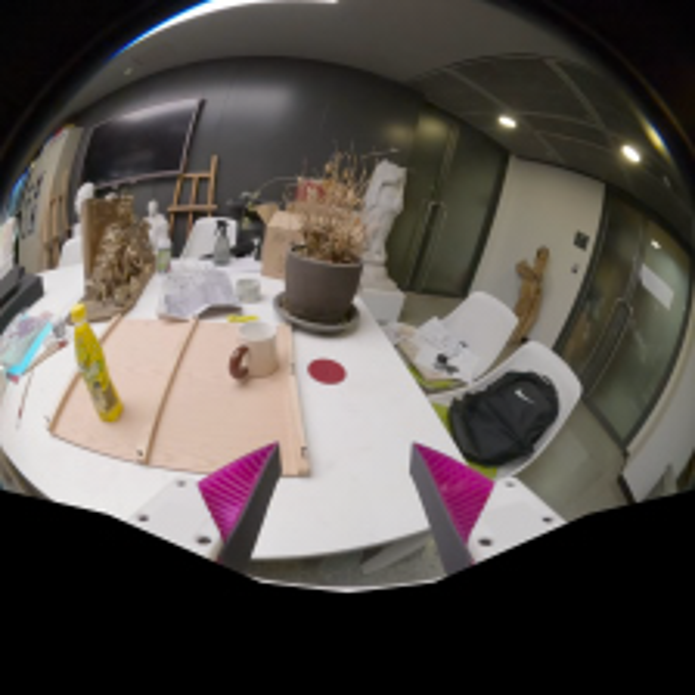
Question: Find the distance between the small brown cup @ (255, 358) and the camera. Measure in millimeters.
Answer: 533 mm

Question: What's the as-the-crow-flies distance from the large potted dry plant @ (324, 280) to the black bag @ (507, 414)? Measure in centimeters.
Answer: 78.3 cm

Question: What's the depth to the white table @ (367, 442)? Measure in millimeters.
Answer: 485 mm

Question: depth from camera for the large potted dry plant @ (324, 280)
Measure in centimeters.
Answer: 69.4 cm

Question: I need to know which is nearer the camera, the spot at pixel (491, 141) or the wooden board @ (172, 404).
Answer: the wooden board @ (172, 404)

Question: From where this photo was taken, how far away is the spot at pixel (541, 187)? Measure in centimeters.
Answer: 251.2 cm

